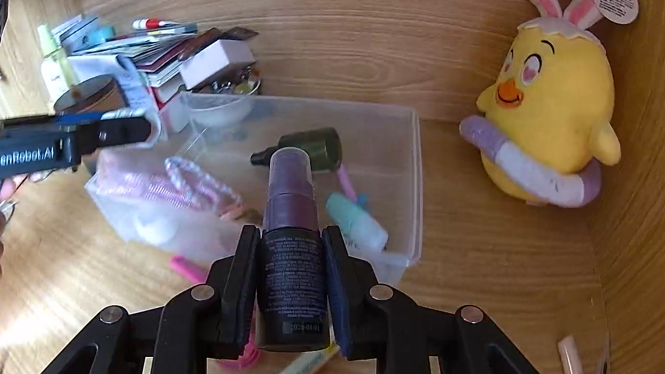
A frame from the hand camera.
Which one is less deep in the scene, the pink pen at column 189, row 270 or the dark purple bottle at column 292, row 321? The dark purple bottle.
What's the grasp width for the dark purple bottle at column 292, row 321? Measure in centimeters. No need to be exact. 2 cm.
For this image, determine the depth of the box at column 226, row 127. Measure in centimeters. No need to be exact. 35 cm.
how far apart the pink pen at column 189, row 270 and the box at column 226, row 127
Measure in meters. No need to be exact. 0.18 m.
